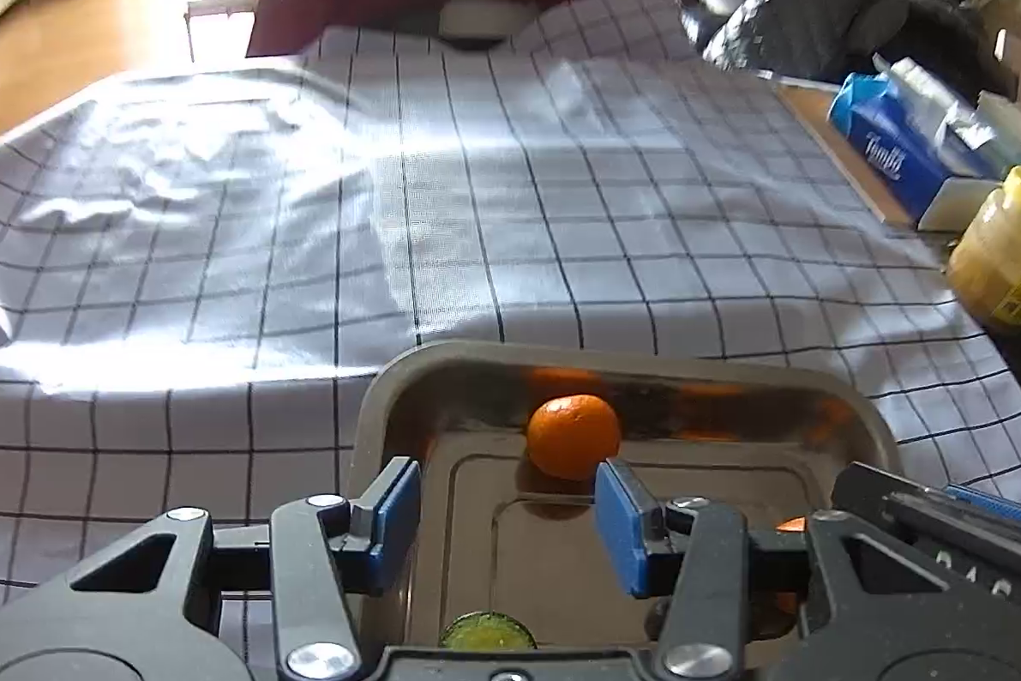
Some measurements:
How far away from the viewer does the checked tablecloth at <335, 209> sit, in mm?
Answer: About 373 mm from the camera.
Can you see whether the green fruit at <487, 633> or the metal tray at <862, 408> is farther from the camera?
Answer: Probably the metal tray.
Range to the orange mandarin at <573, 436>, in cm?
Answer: Around 26.2 cm.
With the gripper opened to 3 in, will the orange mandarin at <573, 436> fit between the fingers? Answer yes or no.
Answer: yes
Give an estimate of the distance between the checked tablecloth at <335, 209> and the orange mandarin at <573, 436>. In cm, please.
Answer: Just about 20.8 cm.
